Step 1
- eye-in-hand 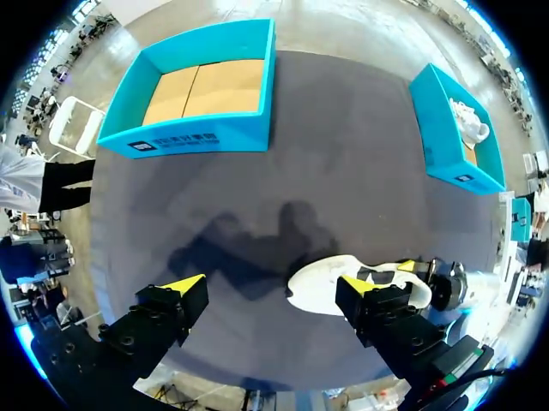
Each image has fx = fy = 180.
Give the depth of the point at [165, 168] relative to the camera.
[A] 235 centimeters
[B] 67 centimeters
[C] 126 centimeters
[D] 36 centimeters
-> D
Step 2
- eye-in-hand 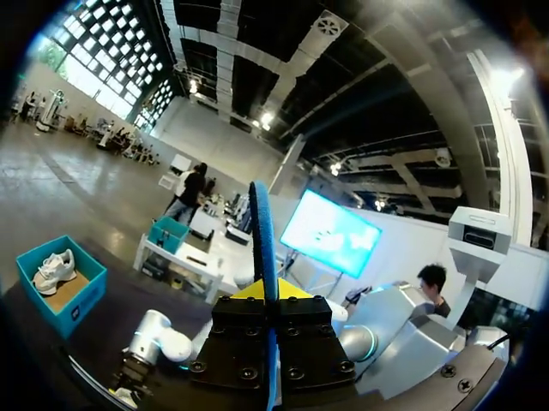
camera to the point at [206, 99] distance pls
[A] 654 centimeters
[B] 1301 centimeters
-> A
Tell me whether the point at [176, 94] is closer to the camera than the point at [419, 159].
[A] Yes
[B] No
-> B
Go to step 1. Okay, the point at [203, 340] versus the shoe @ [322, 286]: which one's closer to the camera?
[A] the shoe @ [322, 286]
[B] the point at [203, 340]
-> A
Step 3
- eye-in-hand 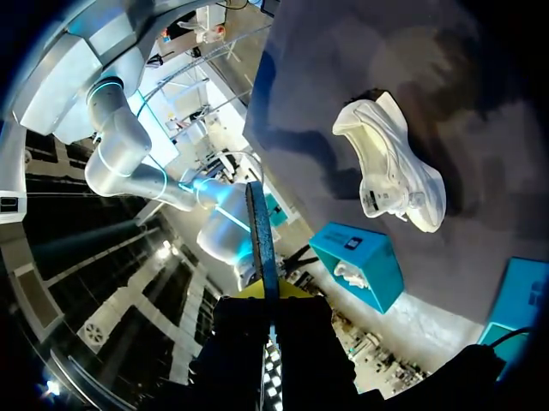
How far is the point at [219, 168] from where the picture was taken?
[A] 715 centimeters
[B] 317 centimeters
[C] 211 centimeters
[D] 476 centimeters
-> D
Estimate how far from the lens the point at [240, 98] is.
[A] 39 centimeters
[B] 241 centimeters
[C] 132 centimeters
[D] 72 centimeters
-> B
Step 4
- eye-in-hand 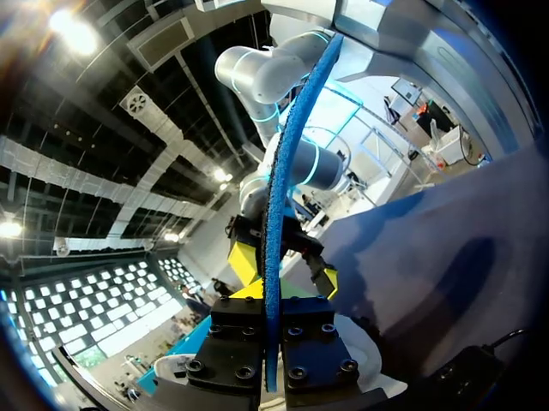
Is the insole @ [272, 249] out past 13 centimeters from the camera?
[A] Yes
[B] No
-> B
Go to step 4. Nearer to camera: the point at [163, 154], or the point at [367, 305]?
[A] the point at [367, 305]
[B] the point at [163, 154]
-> A
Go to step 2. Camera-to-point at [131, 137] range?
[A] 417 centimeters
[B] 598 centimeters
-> B
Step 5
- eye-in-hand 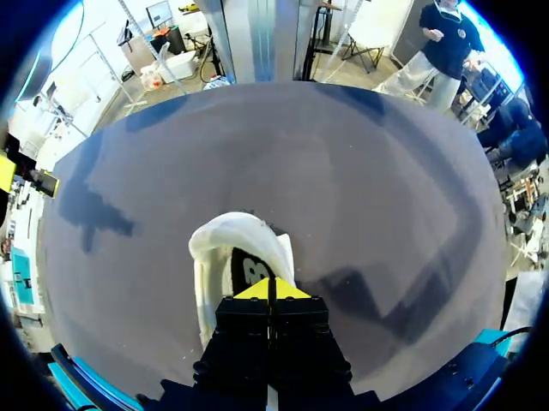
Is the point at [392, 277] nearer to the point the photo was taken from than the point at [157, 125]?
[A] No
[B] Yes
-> B
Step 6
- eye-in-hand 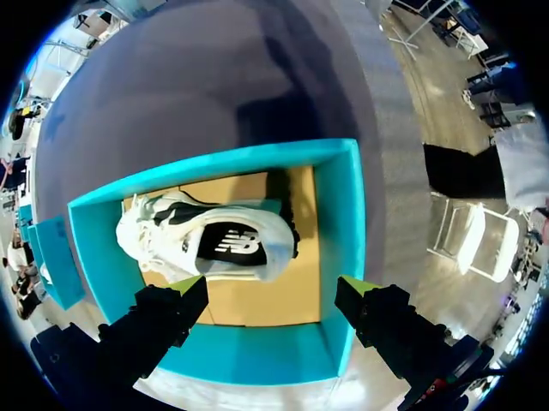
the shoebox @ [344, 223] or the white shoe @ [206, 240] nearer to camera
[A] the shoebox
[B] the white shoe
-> A
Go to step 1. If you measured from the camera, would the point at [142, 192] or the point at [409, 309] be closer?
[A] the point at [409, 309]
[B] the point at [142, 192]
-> A
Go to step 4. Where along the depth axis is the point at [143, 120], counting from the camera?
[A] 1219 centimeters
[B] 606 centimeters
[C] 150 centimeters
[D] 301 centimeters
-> D
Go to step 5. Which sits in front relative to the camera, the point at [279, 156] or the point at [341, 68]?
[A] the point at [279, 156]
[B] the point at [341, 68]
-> A
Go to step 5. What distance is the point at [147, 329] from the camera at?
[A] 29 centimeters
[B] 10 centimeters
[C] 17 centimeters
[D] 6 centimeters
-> C
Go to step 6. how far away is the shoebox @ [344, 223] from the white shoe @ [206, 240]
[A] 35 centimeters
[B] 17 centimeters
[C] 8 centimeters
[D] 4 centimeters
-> B
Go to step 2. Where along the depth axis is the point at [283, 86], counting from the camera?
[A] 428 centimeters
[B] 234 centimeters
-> A
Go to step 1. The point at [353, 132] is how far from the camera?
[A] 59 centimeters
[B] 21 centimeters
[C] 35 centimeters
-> C
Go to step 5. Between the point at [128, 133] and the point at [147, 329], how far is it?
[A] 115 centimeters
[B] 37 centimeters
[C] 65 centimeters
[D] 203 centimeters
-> B
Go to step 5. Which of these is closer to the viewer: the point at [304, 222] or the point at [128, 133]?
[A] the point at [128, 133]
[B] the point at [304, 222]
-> B
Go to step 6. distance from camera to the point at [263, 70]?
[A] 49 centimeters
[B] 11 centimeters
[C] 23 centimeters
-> C
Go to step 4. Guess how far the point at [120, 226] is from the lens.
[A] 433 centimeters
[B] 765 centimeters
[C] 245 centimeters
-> A
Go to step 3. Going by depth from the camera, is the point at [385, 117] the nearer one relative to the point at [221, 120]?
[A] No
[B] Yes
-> B
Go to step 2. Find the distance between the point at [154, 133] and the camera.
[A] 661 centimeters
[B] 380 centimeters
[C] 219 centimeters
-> A
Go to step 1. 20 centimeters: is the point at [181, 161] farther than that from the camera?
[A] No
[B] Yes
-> B
